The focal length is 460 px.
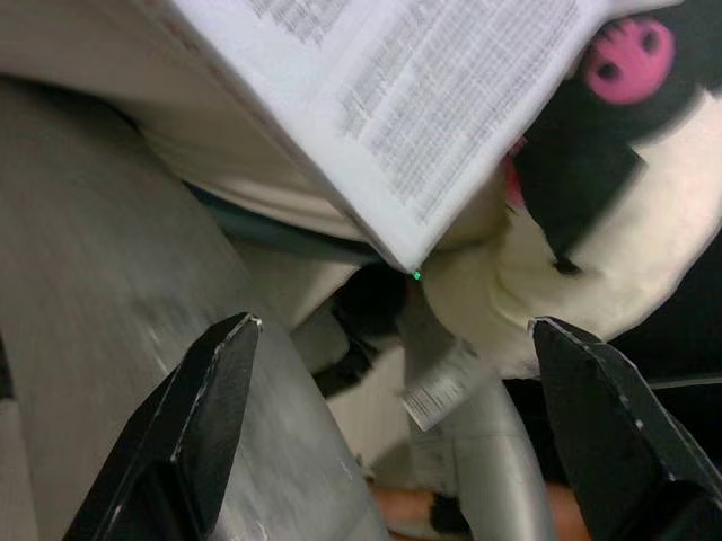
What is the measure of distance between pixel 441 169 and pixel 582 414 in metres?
0.095

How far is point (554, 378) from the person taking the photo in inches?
4.05

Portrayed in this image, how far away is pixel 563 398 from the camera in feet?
0.318

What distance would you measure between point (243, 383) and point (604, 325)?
0.234 m

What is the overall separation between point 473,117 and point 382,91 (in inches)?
1.66

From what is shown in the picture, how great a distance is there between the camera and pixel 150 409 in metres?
0.075

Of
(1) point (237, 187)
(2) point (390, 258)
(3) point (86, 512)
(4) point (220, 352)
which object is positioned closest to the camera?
(3) point (86, 512)

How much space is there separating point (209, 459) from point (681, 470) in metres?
0.073

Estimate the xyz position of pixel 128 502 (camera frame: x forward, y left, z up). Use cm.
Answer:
(6.1, 3.2, -3.1)

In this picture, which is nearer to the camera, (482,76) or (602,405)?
(602,405)

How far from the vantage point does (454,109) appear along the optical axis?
0.150 metres

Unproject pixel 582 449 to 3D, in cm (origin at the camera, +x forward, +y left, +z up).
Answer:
(8.7, -4.1, -3.4)

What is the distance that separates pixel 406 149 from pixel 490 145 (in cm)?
4.1

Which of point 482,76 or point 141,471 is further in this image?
point 482,76

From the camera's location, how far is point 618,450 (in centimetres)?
7.5

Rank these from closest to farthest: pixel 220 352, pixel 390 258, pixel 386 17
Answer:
pixel 220 352, pixel 386 17, pixel 390 258

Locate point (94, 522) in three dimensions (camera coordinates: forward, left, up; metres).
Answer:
(0.061, 0.036, -0.034)

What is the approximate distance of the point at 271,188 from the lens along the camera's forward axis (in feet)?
0.870

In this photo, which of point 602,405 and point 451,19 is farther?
point 451,19

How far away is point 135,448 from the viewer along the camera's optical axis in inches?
2.68

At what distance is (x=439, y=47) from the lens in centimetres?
13.6

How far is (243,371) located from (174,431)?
2.9cm

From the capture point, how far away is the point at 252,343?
105 millimetres
